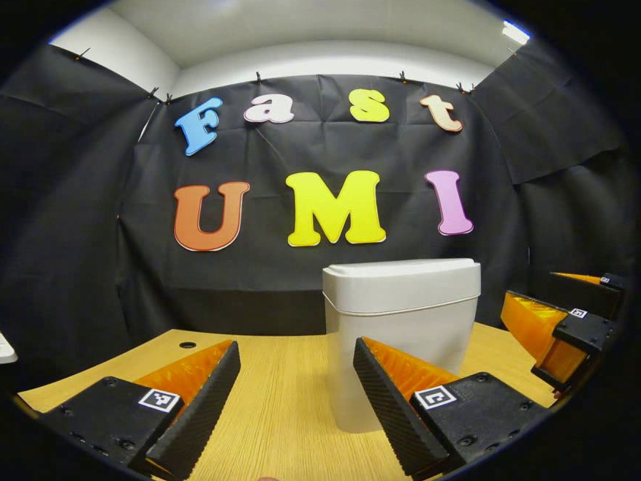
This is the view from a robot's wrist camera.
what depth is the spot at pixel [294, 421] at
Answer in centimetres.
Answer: Approx. 25.7 cm
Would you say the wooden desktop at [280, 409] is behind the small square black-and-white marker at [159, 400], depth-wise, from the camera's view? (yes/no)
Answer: Yes
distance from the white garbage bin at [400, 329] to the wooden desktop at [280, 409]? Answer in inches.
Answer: Approx. 10.7 in
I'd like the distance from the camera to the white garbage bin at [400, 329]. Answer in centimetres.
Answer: Approx. 21.1 cm
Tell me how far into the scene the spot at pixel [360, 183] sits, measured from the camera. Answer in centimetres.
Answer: Approx. 82.3 cm
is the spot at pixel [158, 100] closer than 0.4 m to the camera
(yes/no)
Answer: No
